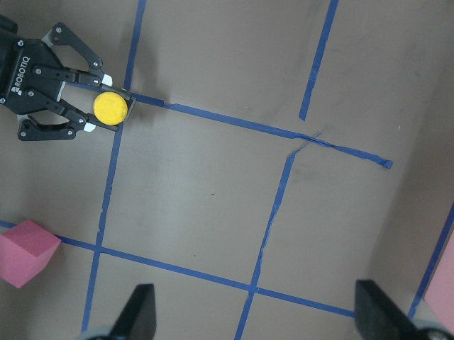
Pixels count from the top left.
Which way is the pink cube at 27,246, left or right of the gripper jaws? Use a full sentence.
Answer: The side of the gripper that the pink cube at 27,246 is on is the left.
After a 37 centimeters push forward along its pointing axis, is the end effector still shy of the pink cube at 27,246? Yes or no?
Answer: No
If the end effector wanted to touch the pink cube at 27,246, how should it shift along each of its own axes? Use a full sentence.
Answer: Move the gripper 29.6 centimeters to the left, 7.8 centimeters down and 28.9 centimeters forward.
